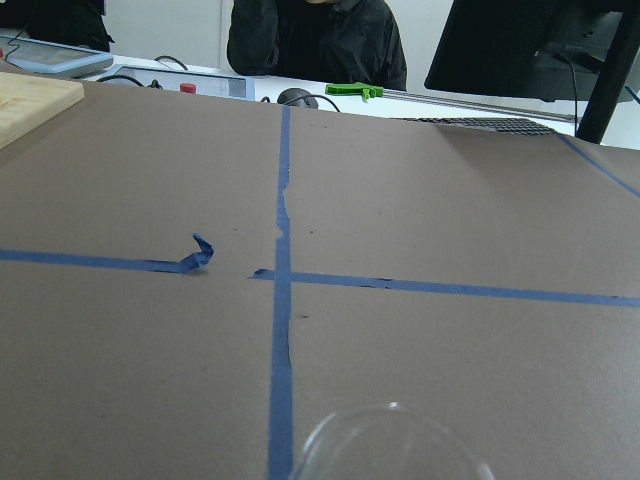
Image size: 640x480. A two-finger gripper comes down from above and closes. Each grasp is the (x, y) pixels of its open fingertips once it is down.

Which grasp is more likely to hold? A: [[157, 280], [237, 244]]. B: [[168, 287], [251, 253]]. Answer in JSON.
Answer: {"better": "A", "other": "slips"}

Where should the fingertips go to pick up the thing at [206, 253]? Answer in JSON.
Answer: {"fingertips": [[166, 283], [227, 241]]}

